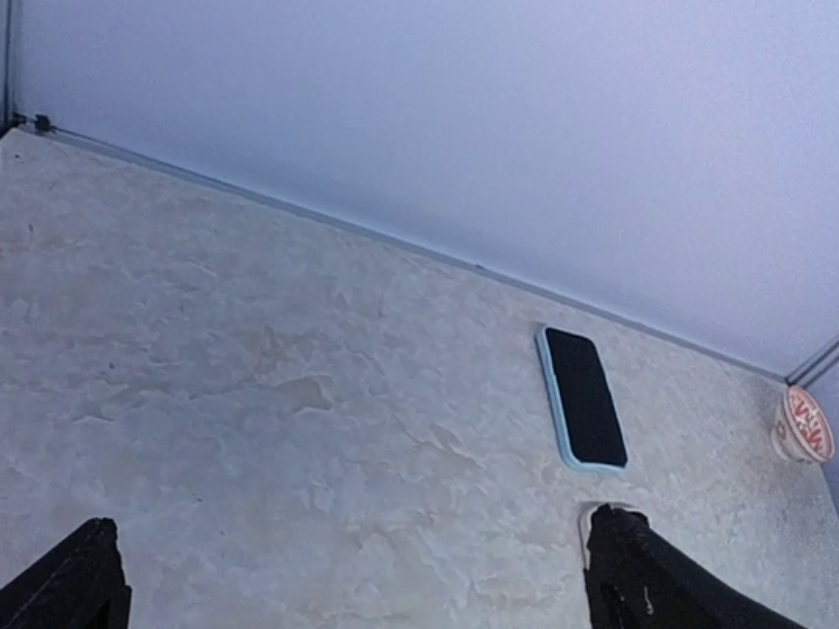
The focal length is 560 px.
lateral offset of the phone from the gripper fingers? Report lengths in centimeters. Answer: right: 21
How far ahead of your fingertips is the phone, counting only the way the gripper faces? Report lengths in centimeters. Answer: 28
